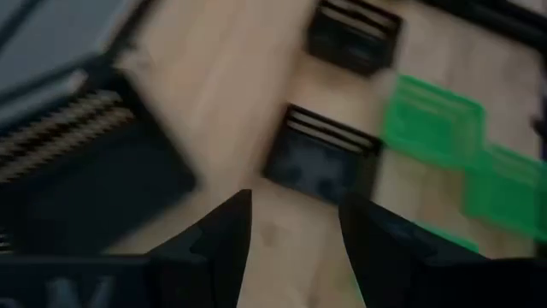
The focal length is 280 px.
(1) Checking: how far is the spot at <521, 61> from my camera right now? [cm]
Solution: 54.9 centimeters
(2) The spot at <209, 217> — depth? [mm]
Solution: 78 millimeters
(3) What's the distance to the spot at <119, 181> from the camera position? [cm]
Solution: 24.1 centimeters
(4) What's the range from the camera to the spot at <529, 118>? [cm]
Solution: 51.1 centimeters
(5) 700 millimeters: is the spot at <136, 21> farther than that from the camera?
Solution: no
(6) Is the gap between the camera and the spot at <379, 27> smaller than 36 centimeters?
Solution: no
